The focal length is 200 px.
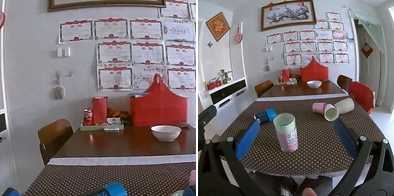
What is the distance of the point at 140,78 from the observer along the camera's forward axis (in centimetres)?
157.3

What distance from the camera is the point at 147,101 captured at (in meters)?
1.37

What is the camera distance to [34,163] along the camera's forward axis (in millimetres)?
1701

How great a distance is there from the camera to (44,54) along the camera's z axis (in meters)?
1.62

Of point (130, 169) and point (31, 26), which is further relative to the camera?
point (31, 26)

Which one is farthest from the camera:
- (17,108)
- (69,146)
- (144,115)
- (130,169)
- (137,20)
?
(17,108)

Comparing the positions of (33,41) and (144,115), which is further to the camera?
(33,41)

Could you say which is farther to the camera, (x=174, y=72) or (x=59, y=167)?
(x=174, y=72)

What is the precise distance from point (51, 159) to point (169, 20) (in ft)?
4.66

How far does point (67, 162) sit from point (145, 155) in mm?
338

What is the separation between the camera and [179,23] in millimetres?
1508

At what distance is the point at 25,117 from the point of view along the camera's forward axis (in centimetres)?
168.0

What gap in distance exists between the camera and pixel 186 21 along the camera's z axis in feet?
4.92

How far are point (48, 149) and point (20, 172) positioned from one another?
0.95 metres

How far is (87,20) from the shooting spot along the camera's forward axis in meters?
1.57

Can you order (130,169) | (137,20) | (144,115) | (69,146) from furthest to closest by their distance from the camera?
(137,20) > (144,115) > (69,146) > (130,169)

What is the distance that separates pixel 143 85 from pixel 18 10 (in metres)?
1.31

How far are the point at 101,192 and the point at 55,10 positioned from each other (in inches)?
61.78

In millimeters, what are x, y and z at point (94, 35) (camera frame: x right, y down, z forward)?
(-27, -518, 1579)

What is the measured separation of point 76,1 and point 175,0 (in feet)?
2.77

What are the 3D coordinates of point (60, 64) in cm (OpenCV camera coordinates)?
(-31.0, -28.7, 161.9)

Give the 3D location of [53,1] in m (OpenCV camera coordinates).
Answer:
(-0.379, -0.863, 1.568)

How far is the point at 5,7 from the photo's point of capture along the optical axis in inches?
63.66
